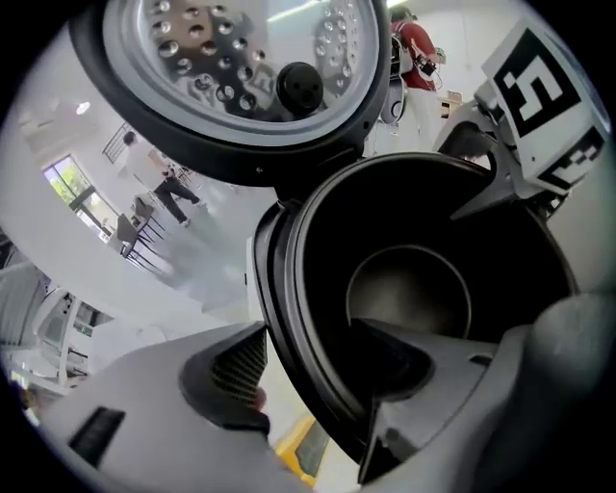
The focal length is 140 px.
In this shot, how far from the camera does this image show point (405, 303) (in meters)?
0.157

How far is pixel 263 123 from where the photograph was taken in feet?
0.294

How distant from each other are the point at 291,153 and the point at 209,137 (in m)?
0.065

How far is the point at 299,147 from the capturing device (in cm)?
11.3

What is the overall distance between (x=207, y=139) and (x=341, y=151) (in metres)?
0.132

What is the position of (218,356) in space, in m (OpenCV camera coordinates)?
(-0.043, 0.053, 0.054)

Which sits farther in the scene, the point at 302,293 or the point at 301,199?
the point at 301,199

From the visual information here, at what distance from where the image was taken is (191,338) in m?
0.063

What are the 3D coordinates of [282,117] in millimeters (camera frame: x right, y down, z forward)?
(-22, -109, 97)

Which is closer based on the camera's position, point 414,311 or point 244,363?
point 244,363

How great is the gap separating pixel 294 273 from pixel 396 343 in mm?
77

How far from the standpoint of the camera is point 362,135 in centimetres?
14.7

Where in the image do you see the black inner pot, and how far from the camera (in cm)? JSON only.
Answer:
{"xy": [409, 288], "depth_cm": 16.4}

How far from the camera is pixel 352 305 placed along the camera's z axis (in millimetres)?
159

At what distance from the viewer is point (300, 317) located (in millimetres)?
88

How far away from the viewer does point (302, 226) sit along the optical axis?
113mm

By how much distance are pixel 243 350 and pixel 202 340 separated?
0.082ft

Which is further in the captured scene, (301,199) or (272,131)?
(301,199)
